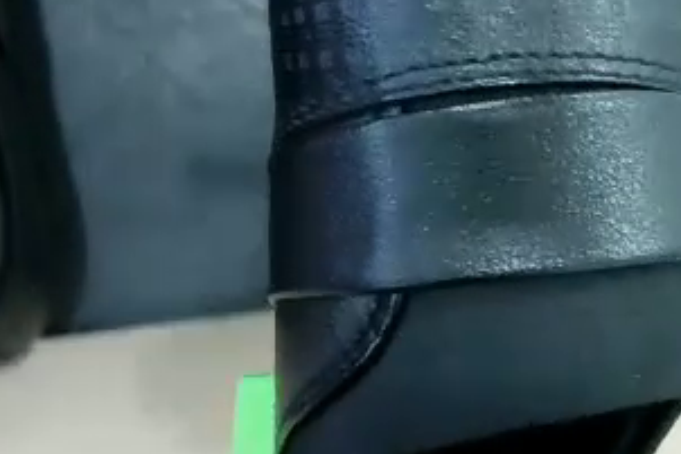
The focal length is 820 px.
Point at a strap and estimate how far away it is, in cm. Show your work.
Pixel: (546, 184)
Edges: (498, 100), (514, 273)
Span in the image = sqrt((514 - 498)**2 + (273 - 100)**2) = 174 px
Actual span ~ 1.9 cm
Depth = focal length * actual span / span in the image = 820 * 1.9 / 174 = 9.0 cm
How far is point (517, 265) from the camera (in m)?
0.087
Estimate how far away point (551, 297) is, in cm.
8.9
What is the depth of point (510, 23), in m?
0.088
